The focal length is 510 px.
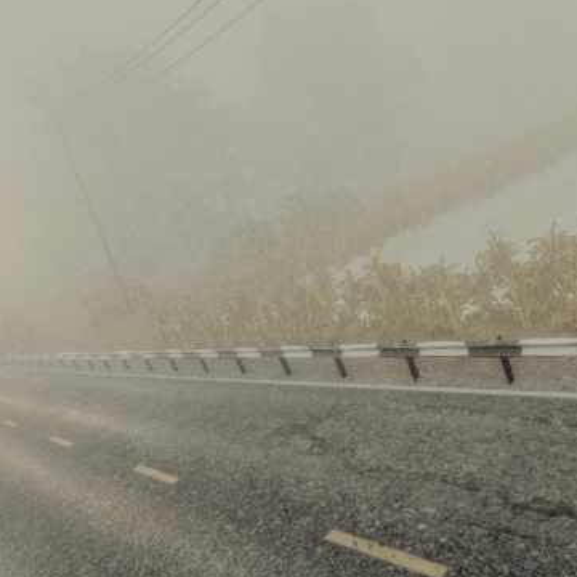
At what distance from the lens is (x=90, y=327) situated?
32943 mm

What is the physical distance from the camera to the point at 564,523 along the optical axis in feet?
16.4

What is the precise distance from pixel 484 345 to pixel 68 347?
96.7ft

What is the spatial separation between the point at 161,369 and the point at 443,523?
47.8 feet

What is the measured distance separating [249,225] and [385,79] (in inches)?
859

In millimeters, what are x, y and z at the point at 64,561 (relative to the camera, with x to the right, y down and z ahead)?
(-3702, 4588, 8578)

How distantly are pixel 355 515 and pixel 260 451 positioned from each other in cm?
312

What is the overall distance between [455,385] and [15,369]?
3027 cm

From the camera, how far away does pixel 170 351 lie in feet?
54.9

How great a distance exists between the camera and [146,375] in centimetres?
1825

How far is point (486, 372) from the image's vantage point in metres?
9.15

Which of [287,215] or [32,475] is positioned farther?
[287,215]

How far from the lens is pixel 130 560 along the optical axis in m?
7.78

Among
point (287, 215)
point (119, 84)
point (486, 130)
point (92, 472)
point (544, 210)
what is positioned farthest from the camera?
point (486, 130)

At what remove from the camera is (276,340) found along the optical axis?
14960 millimetres

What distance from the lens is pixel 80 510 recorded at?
10.1 m

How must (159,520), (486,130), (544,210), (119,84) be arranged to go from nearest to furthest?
(159,520) → (544,210) → (119,84) → (486,130)

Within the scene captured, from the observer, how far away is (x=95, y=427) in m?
14.7

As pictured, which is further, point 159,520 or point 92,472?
point 92,472

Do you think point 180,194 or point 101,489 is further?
point 180,194

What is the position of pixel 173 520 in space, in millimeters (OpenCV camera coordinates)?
(-1852, 3814, 8311)
